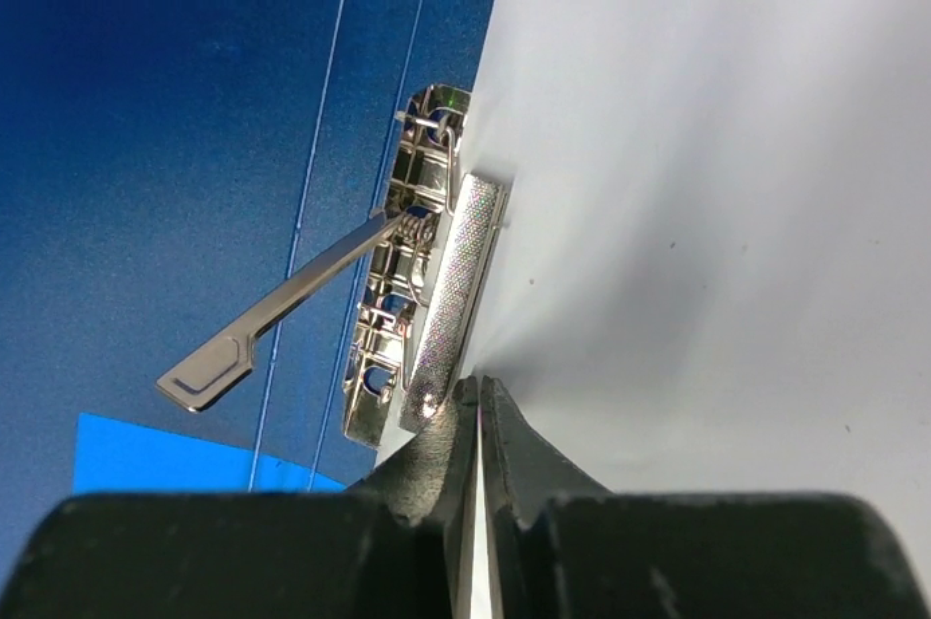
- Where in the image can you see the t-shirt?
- I'd need a view that shows the t-shirt, and this one doesn't.
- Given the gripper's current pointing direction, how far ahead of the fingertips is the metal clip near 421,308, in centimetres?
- Looks like 1.5 centimeters.
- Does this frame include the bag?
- No
